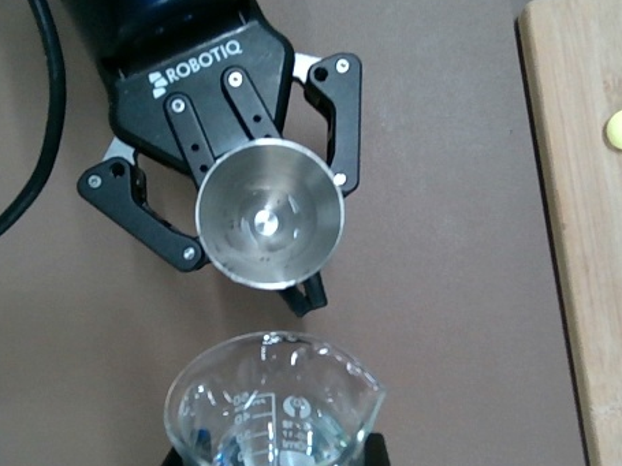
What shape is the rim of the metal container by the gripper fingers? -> It's round, close to a perfect circle.
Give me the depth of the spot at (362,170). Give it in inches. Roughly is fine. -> 13
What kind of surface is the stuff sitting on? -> A plain brownish tabletop, with a wooden board along the right side.
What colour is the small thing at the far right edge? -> Pale yellow
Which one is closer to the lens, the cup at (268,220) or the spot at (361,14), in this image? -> cup at (268,220)
